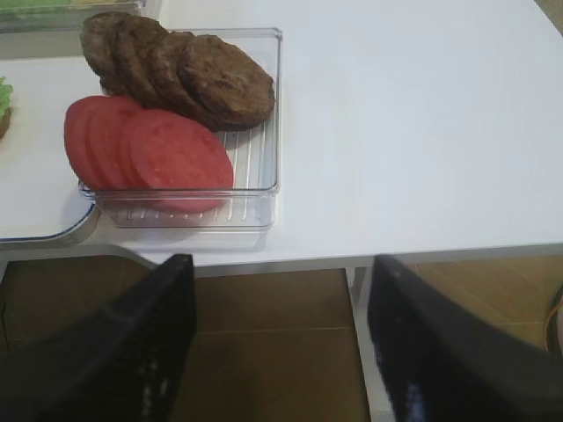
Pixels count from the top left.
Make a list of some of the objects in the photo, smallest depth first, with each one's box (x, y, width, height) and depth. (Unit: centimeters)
1. red tomato slice: [64, 96, 45, 93], 29.0 cm
2. red tomato slice: [87, 97, 56, 92], 30.1 cm
3. red tomato slice: [117, 125, 29, 61], 30.5 cm
4. red tomato slice: [123, 110, 111, 103], 31.5 cm
5. brown meat patty: [80, 11, 49, 84], 32.0 cm
6. white tray: [0, 57, 99, 186], 33.8 cm
7. brown meat patty: [112, 16, 59, 93], 33.8 cm
8. brown meat patty: [147, 32, 70, 98], 33.9 cm
9. brown meat patty: [179, 35, 95, 93], 36.3 cm
10. clear plastic tray: [80, 29, 202, 201], 36.7 cm
11. brown meat patty: [0, 108, 11, 33], 37.7 cm
12. green lettuce: [0, 77, 13, 42], 38.6 cm

